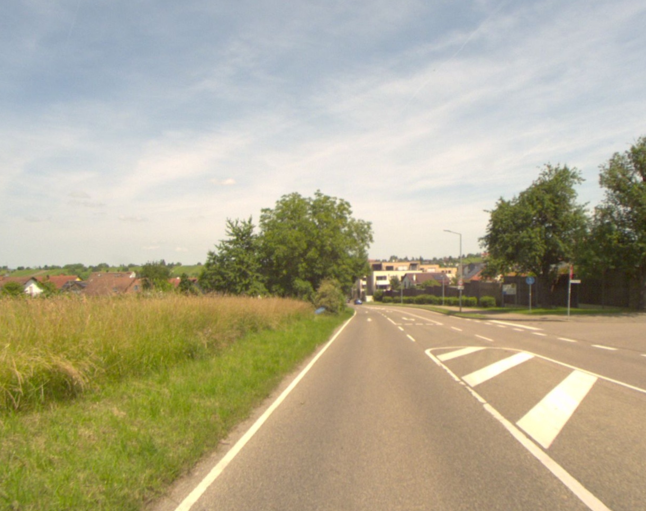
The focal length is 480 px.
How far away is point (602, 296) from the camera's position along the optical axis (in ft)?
126

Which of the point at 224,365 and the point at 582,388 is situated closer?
the point at 582,388

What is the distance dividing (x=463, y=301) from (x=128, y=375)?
57011mm

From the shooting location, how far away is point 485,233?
135ft

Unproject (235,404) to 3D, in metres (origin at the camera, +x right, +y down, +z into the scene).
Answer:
(-1.27, 2.21, 7.07)

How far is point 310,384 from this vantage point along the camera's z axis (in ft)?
31.0

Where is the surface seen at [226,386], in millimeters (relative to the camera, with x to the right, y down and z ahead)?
(-1628, 2271, 8248)

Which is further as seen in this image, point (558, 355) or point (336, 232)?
point (336, 232)

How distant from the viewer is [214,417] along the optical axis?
6.24 m

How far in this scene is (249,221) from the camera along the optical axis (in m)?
46.9

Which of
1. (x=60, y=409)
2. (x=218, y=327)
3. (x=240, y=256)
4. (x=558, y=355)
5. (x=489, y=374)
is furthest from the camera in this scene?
(x=240, y=256)

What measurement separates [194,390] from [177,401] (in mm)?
1139

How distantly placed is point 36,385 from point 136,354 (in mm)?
2455

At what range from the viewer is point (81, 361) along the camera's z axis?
21.1 feet

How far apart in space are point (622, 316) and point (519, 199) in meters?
17.0

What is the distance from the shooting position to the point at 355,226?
50551 mm

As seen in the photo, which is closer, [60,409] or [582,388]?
[60,409]

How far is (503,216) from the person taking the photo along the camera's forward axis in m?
39.8

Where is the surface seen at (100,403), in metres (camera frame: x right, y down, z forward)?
(-2.81, 1.89, 6.22)

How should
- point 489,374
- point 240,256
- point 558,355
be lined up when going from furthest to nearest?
point 240,256 > point 558,355 > point 489,374

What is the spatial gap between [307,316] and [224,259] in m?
20.9

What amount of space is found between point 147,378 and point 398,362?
645 cm

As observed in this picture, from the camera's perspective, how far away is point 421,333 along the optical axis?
72.5 feet
